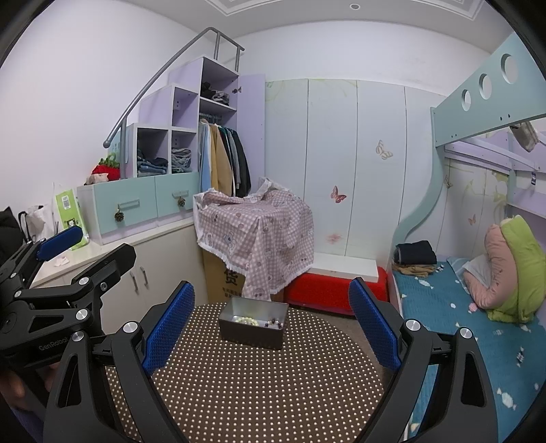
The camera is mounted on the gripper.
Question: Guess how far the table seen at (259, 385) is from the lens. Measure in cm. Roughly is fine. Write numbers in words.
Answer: Thirty-one centimetres.

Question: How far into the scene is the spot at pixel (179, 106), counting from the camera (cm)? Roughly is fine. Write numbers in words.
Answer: One hundred twenty-seven centimetres.

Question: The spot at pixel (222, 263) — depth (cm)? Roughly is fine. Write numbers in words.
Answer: One hundred twenty-seven centimetres.

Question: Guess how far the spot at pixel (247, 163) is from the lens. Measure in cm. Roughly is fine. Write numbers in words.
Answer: One hundred seventy-four centimetres.

